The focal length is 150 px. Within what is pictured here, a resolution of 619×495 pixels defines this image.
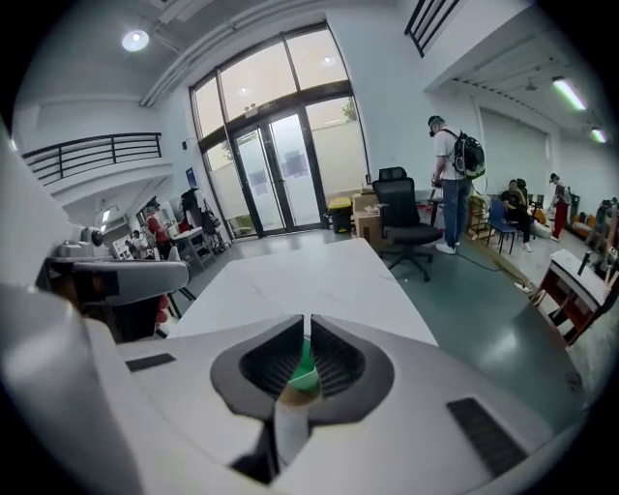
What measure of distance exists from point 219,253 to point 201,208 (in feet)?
3.654

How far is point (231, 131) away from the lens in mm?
2458

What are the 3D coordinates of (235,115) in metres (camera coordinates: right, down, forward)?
(-1.523, -2.729, 2.313)

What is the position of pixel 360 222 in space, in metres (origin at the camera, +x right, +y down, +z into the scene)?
(0.696, -0.279, 1.851)

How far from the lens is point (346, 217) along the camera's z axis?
8.243 ft

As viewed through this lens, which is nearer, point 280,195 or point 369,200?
point 369,200

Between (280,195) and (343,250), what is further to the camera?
(280,195)

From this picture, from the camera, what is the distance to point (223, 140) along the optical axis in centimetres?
256.2

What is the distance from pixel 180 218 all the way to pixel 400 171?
4.703 meters

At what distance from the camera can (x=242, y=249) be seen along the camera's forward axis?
10.055 ft

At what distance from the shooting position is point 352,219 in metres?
2.572

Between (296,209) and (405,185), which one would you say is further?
(296,209)

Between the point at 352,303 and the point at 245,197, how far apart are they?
10.957 ft

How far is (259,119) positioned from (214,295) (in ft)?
10.647

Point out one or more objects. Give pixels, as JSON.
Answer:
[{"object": "bowl", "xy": [305, 376]}]

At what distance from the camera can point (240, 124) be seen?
2.343 m

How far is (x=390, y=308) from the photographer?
0.966 ft

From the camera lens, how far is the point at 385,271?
1.363 feet
